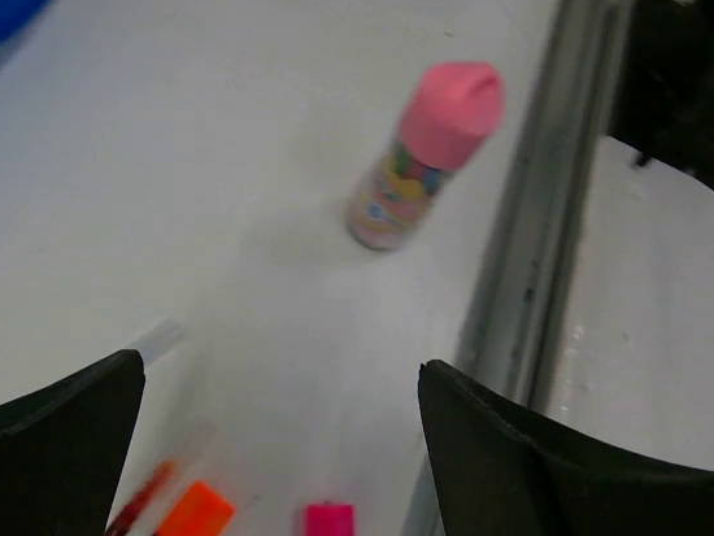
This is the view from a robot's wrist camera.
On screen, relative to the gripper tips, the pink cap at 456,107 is higher.
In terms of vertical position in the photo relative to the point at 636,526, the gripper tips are further up.
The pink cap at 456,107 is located 15.8 centimetres from the end effector's fingertips.
